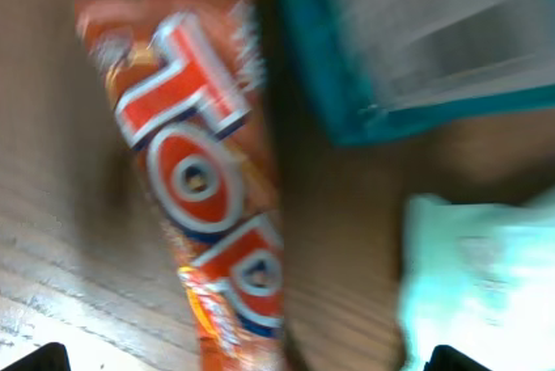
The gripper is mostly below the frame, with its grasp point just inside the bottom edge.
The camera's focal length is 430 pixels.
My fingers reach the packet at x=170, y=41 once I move 0.8 inches left, 2.6 inches up and 2.1 inches forward.
